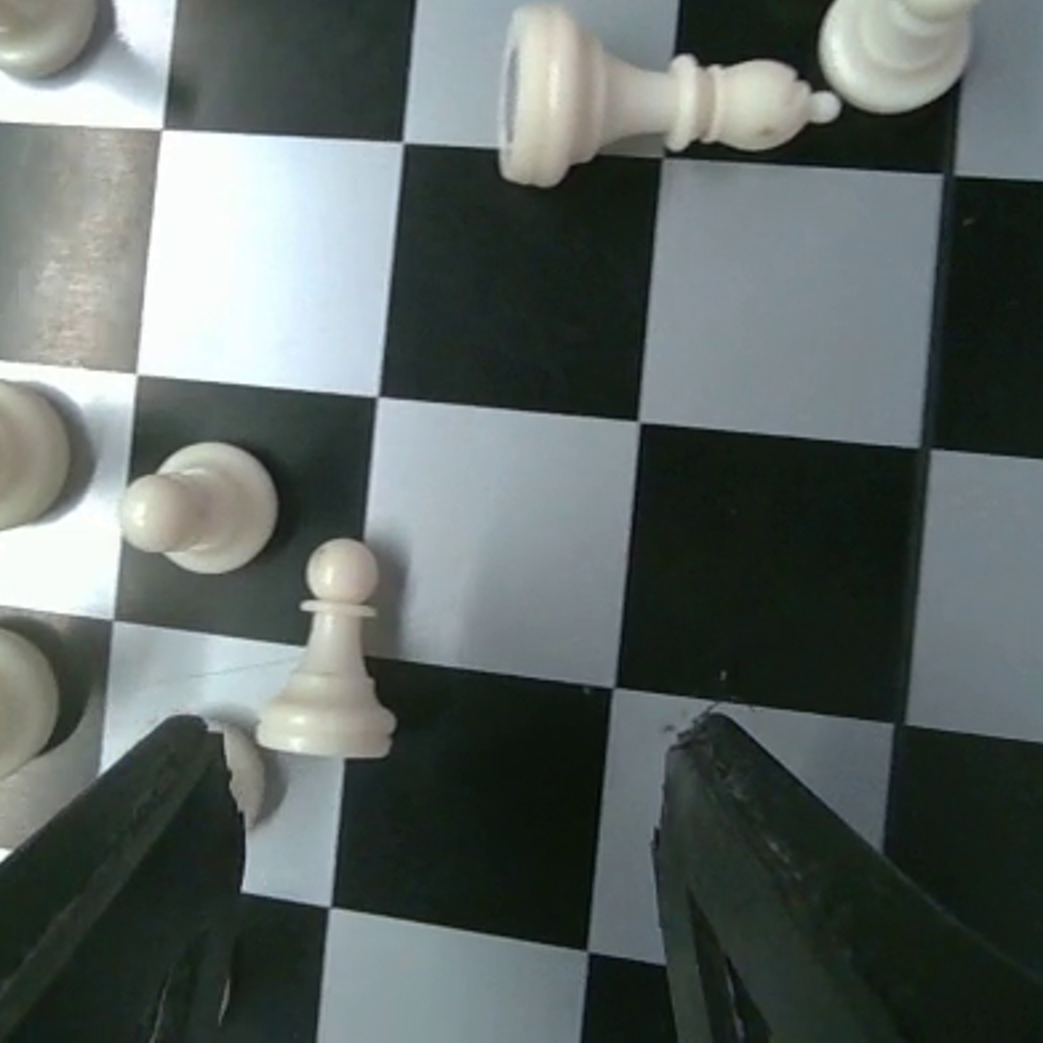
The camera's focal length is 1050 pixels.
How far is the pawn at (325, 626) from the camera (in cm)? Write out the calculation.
Actual span ≈ 2.4 cm
Edge pixels: (325, 542), (325, 756)
Span in the image = 756 − 542 = 214 px
Depth = focal length × actual span ÷ span in the image = 1050 × 2.4 ÷ 214 = 11.8 cm
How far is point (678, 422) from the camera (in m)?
0.12
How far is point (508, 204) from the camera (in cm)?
12.7
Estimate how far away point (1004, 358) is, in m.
0.12
